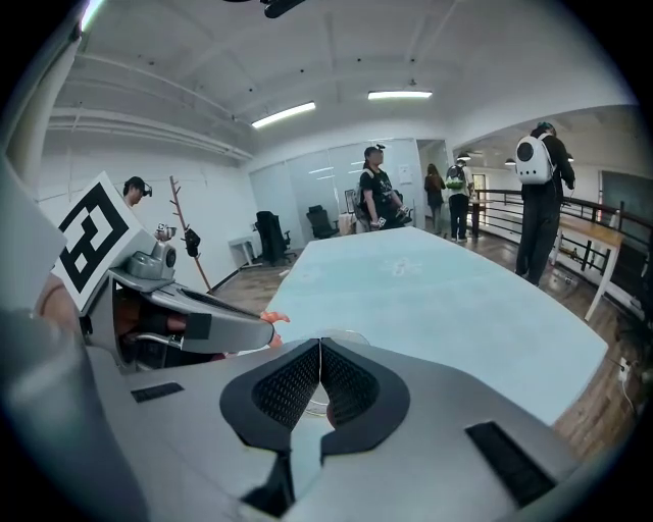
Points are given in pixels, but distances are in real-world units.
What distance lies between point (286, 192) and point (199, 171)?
1.946 metres

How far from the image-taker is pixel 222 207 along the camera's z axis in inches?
110.62

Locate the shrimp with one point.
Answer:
(270, 318)

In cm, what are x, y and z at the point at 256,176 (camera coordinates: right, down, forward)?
(-175.0, -213.6, 344.0)

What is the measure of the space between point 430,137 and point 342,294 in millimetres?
4557

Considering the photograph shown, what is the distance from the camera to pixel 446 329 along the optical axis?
23.5 cm

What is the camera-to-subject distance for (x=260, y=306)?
1755mm

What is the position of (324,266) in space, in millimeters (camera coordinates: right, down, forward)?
(-3, 24, 654)

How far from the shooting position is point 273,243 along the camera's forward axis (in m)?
2.747

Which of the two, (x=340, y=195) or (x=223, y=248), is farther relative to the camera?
(x=340, y=195)

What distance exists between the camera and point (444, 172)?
305.4 centimetres

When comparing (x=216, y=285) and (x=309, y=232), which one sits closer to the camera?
(x=216, y=285)

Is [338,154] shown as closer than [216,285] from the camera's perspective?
No

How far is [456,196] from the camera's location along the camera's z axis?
2.064 m

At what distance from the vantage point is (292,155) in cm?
317.7

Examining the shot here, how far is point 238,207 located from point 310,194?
175.7 centimetres

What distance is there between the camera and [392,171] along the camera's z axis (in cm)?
310.7

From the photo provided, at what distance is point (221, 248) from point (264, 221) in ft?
3.538
